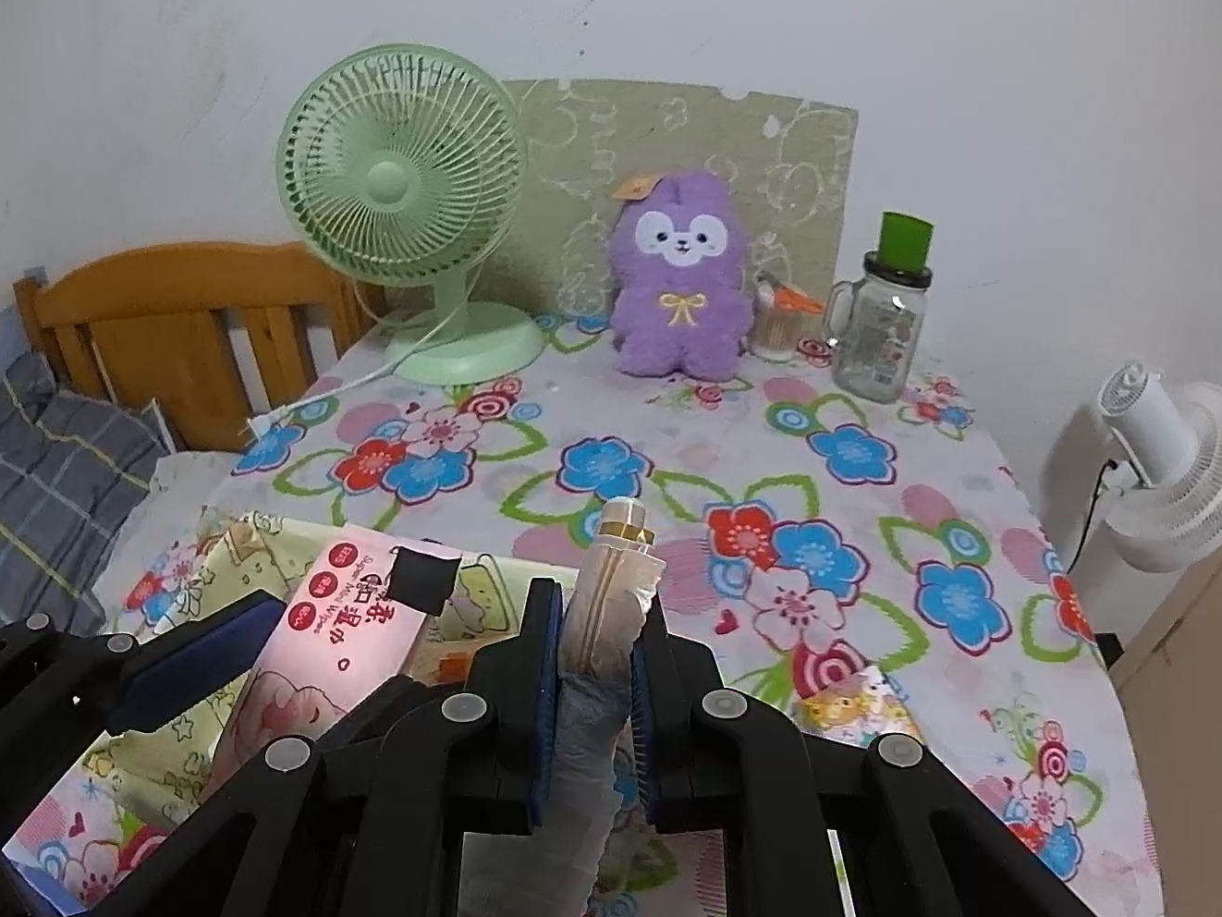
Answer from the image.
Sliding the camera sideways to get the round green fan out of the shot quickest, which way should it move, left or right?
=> right
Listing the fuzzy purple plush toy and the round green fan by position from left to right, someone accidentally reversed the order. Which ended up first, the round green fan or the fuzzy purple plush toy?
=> the fuzzy purple plush toy
